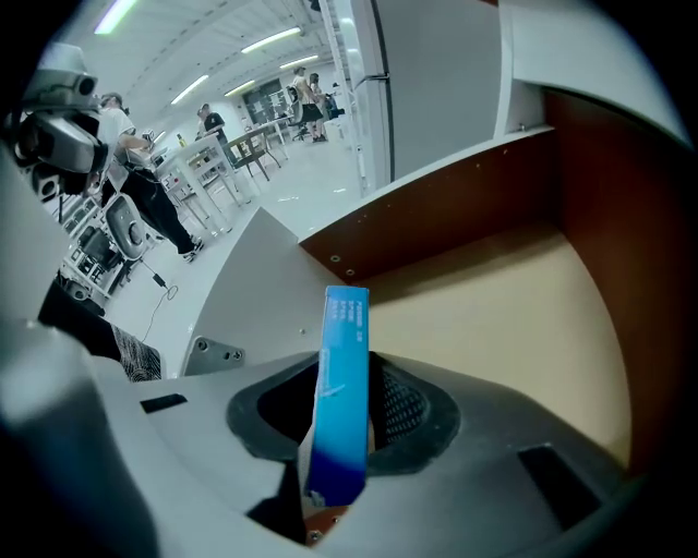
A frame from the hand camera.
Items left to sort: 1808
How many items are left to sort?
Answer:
There are 1808 items left to sort.
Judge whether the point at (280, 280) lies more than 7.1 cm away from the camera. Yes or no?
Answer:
Yes
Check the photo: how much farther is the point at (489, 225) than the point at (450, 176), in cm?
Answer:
3.0
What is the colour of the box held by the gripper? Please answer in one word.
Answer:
Blue
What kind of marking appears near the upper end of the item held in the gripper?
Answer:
Small, pale printed text
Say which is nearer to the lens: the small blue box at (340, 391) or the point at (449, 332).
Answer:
small blue box at (340, 391)
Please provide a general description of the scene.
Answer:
A gripper holds a slim box in front of an open compartment with reddish-brown sides and a pale base. Beyond it is a bright room with a glossy floor, ceiling strip lights, tables and chairs. Several people are standing in the background, and robotic equipment is visible at the left.
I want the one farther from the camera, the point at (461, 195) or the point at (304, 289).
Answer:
point at (304, 289)
